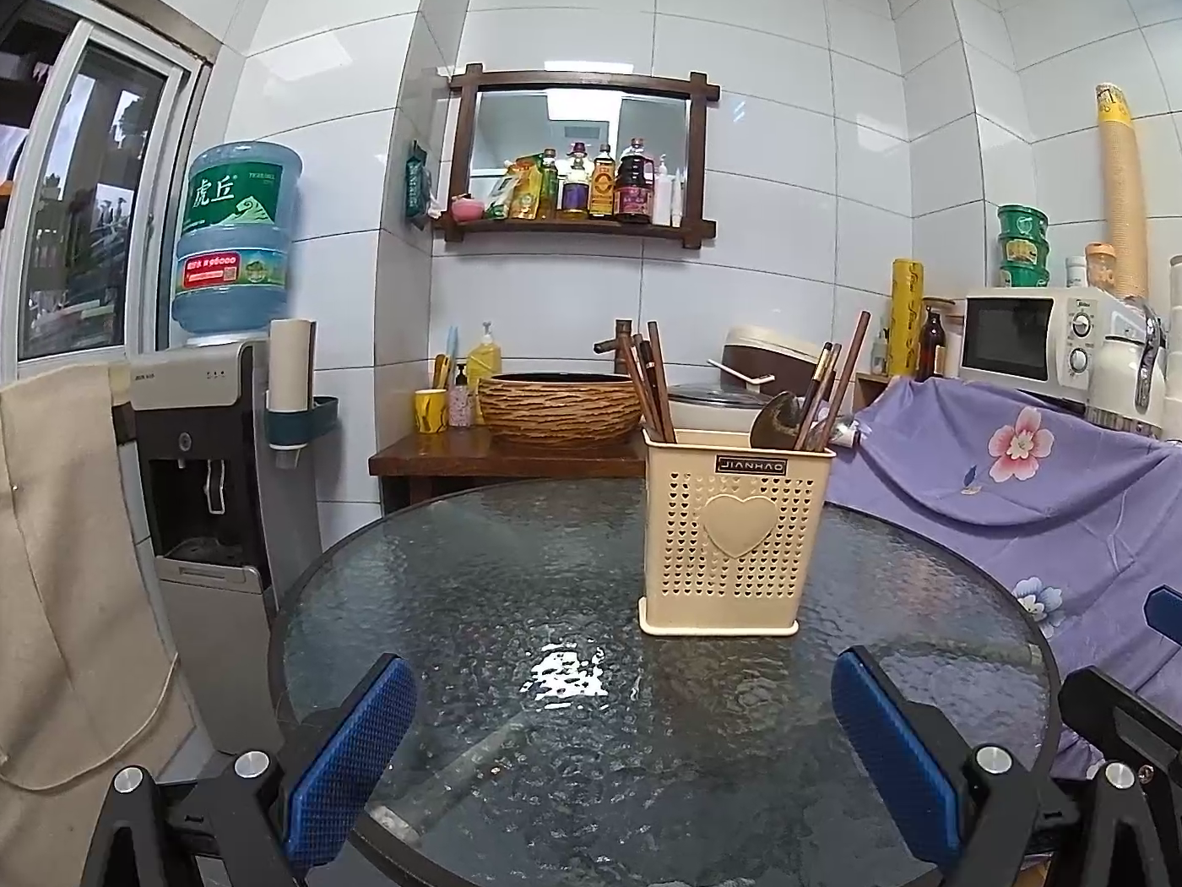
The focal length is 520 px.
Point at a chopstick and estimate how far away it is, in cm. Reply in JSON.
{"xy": [853, 354], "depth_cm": 37.0}
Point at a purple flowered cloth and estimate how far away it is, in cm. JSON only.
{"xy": [994, 465], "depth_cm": 83.9}
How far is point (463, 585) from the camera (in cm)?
47.1
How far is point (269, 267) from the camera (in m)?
0.740
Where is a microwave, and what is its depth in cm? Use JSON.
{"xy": [1027, 339], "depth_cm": 84.7}
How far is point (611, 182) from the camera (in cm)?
117.2
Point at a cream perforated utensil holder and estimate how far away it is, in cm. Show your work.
Location: (732, 514)
Opposite edges: (646, 531), (814, 537)
Size in pixels = √((814 - 646)² + (537 - 531)²) = 168 px
Physical size ≈ 13.0 cm
Distance = focal length × physical size / size in pixels = 520 × 13.0 / 168 = 40.2 cm
